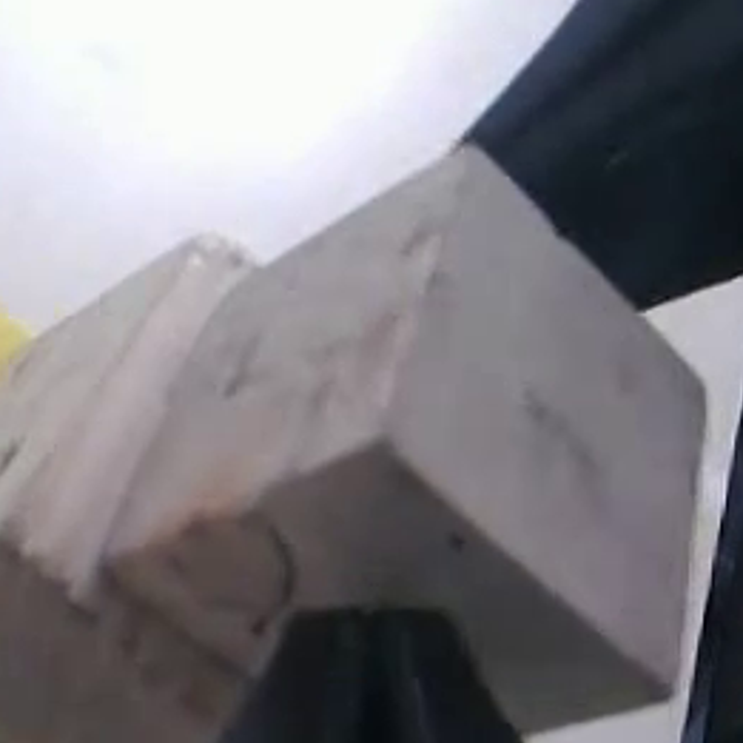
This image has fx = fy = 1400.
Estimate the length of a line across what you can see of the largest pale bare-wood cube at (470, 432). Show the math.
Real span ≈ 5.4 cm
Edges: (182, 371), (694, 481)
Span in pixels = √((694 − 182)² + (481 − 371)²) = 524 px
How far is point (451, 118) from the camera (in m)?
0.541
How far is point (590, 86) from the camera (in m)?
0.160
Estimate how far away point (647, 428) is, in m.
0.136
